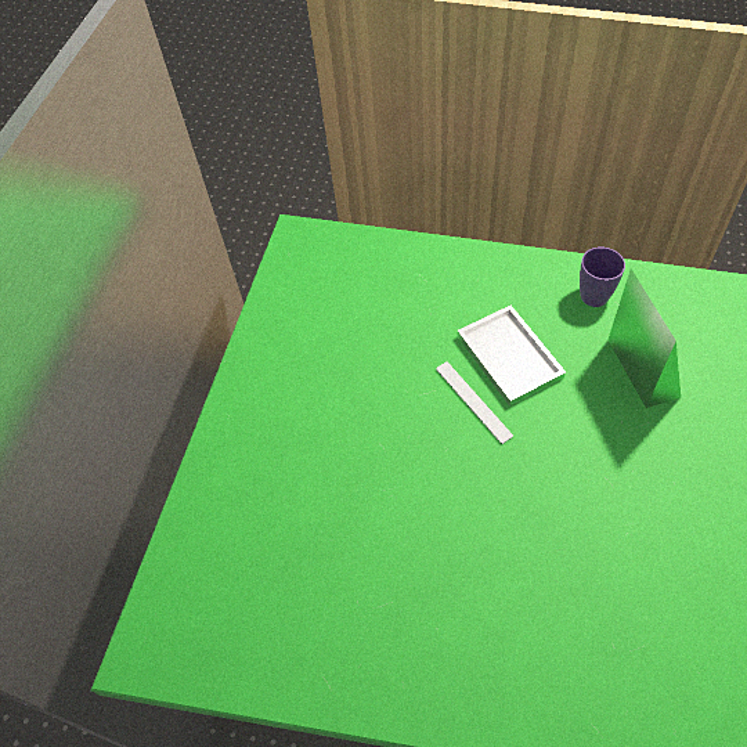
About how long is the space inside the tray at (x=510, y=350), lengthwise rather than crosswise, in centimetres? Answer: 12
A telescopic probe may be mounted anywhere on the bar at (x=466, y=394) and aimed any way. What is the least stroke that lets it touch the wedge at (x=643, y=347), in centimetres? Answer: 19
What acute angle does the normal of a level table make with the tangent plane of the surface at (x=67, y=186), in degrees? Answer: 0
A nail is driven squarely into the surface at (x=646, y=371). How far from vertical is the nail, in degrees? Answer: 90
